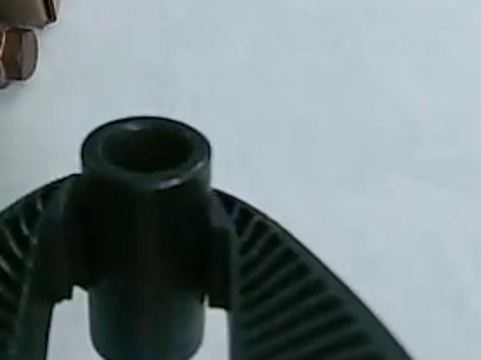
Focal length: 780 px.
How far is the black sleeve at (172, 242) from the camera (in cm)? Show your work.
Real size ≈ 2.4 cm
Edges: (83, 249), (230, 239)
Size in pixels = sqrt((230 - 83)^2 + (249 - 239)^2) = 147 px
Distance = focal length * real size / size in pixels = 780 * 2.4 / 147 = 12.7 cm
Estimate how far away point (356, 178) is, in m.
0.21
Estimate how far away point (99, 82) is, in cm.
22.7
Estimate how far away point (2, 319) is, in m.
0.10
